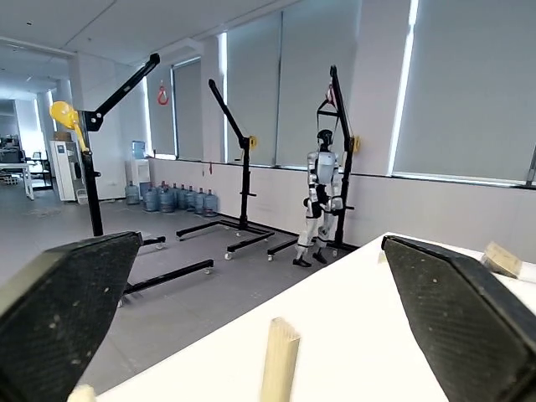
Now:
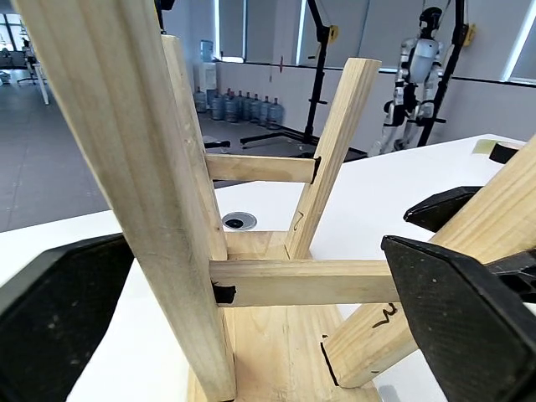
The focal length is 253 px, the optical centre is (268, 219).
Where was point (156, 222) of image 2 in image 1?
out of view
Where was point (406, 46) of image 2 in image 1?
[311, 158]
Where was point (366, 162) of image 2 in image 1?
[291, 292]
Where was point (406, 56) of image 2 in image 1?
[312, 165]
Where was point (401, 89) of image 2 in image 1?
[314, 189]
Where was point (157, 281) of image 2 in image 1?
out of view
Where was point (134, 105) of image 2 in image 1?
out of view
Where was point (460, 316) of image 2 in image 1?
on the gripper
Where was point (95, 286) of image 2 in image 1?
on the gripper
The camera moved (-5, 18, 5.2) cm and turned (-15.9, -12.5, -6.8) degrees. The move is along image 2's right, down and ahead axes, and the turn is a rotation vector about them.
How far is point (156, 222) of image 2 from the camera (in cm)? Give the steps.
Same point in image 1: out of view, so can't triangulate
Depth ≈ 7.0 cm
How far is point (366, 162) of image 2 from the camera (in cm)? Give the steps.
Same point in image 1: (291, 292)
Lens distortion: small
With the camera's turn undone = (291, 292) rotated by (15.9, 12.5, 6.8) degrees = (342, 227)
Disparity in y = 227 - 162 = 65 px
Pixels from centre = 227 - 219 = 8 px
Depth = (focal length * move down - pixels from centre * move ahead) / disparity = (253 * 18 - 8 * 5.2) / 65 = (4554 - 41.6) / 65 = 4512.4 / 65 = 69.4 cm
